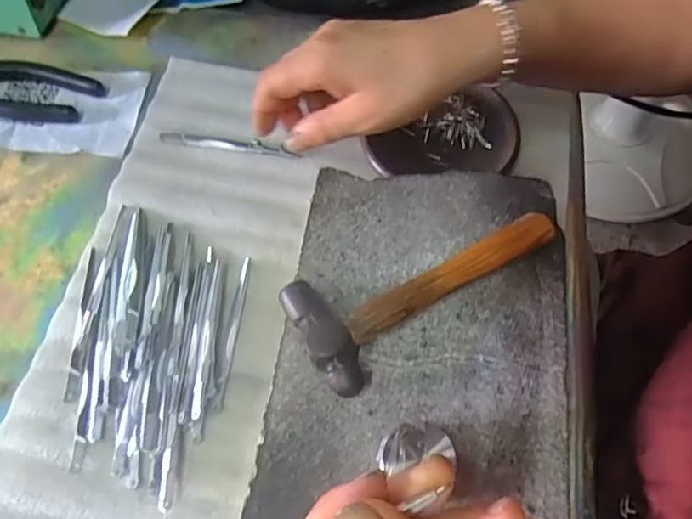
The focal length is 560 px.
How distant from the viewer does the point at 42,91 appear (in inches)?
17.92

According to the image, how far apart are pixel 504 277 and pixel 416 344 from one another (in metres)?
0.065

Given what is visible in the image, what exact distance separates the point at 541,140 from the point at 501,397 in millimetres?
226

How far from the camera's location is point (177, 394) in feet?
1.071

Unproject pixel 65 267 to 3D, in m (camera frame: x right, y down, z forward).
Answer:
(-0.192, 0.006, 0.380)

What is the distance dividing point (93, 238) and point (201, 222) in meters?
0.074

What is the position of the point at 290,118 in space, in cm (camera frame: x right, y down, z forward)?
(-3.8, -9.5, 37.6)

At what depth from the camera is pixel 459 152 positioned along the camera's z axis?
16.41 inches

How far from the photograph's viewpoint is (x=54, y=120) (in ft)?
1.422

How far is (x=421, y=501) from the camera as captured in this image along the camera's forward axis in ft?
0.582

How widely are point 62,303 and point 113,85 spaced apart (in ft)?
0.634

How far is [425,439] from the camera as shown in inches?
10.03

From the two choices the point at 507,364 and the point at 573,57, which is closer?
the point at 507,364

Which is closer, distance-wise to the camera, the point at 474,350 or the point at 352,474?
the point at 352,474

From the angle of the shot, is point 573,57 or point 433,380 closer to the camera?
point 433,380

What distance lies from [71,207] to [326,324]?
23.5cm

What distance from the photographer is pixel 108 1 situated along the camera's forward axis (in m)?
0.507

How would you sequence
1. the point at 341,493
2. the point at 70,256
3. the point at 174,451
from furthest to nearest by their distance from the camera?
1. the point at 70,256
2. the point at 174,451
3. the point at 341,493

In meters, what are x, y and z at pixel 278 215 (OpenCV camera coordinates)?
(-0.048, -0.032, 0.397)

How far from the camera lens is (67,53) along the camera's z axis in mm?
478

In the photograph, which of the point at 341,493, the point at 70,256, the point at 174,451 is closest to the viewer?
the point at 341,493

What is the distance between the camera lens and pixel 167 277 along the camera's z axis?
0.365 m

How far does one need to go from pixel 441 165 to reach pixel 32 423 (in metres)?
0.314
